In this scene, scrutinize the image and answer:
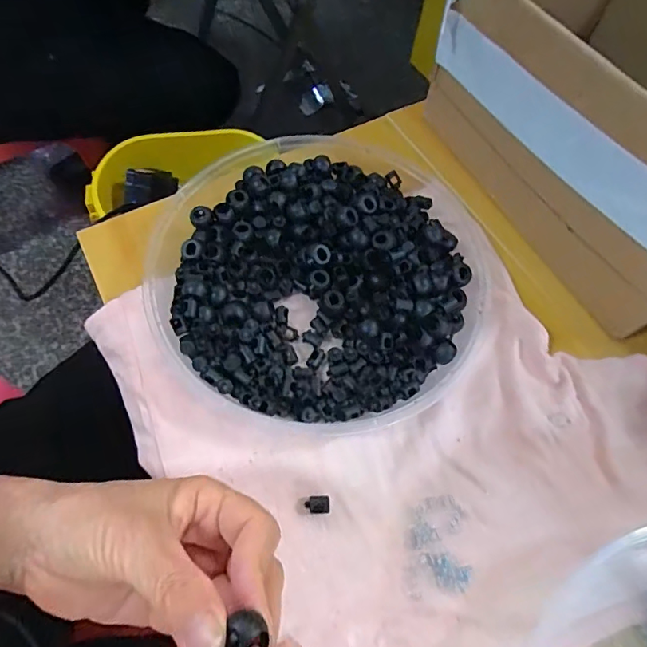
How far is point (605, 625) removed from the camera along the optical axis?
278 millimetres

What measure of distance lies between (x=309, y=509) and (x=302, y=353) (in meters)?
0.101

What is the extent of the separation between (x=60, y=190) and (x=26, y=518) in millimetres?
942

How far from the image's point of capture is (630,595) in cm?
28.1

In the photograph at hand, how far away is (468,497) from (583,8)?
0.447 m

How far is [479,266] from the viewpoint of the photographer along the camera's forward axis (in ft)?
1.211

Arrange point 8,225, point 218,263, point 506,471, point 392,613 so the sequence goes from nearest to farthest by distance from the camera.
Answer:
point 392,613 → point 506,471 → point 218,263 → point 8,225

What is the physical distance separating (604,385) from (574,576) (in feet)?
0.403

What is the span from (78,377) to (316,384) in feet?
0.879

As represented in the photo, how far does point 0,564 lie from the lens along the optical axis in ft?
0.745

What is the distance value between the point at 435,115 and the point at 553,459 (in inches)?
12.26

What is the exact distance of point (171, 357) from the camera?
1.031ft

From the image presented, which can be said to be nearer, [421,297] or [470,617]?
[470,617]

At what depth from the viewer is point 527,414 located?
0.329 metres

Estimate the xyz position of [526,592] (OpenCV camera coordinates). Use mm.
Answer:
(114, 150, 283)

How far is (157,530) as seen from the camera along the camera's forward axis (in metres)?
0.211

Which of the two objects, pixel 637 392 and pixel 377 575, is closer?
pixel 377 575

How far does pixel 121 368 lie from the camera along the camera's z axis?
332 millimetres

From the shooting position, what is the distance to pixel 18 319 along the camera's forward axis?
0.881 m

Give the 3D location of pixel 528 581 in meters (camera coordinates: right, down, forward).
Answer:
(0.116, 0.146, 0.285)

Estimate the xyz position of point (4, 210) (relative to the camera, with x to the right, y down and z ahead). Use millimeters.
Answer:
(-667, -238, 969)

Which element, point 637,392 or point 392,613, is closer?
point 392,613

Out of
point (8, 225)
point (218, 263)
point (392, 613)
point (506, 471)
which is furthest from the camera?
point (8, 225)
